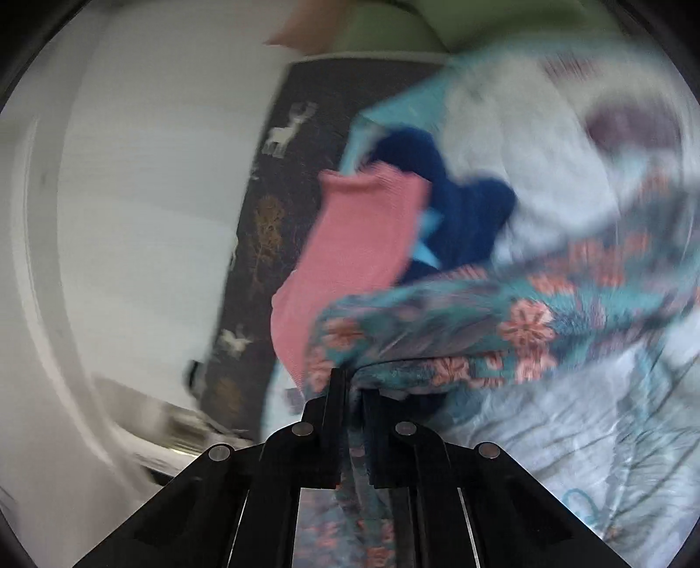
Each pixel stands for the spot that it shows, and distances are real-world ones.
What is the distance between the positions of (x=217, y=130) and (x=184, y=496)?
4.066 feet

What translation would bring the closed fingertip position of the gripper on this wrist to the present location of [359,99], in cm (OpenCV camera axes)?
(2.0, -61.0, 45.1)

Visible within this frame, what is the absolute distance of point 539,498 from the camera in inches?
1.72

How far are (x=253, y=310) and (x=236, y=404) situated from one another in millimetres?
574

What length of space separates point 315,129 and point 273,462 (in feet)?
2.849

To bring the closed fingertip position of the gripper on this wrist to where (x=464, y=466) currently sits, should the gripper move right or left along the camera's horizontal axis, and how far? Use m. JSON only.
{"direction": "right", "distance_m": 0.030}

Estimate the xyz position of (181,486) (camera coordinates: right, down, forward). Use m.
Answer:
(-0.045, 0.047, 0.049)

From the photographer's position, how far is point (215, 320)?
1.289 meters

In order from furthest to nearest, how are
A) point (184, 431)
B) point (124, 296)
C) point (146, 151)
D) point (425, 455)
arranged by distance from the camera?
point (184, 431), point (124, 296), point (146, 151), point (425, 455)

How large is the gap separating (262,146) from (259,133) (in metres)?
0.093

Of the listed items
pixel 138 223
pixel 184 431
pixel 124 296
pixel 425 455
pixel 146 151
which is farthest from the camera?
pixel 184 431

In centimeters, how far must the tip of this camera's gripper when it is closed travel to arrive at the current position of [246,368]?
114.5

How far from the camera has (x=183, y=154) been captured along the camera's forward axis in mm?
869

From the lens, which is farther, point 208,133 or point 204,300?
point 204,300

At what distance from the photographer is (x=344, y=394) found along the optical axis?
3.93 inches

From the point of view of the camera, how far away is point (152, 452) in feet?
7.133

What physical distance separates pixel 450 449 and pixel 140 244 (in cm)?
150.3

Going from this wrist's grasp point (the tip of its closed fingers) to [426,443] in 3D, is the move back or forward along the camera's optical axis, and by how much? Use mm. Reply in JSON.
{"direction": "back", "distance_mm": 60}

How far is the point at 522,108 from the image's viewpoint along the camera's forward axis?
0.207m

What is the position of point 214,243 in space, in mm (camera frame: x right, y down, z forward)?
(-627, -297, 1098)

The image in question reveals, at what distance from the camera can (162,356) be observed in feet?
4.522

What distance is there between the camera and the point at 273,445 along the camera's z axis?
2.70 inches

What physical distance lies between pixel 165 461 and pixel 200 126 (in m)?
3.321

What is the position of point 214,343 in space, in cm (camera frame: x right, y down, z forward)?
(-71.1, 18.0, 126.2)

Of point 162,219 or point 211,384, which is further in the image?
point 211,384

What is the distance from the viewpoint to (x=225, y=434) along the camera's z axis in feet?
4.351

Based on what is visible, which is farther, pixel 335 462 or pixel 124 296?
pixel 124 296
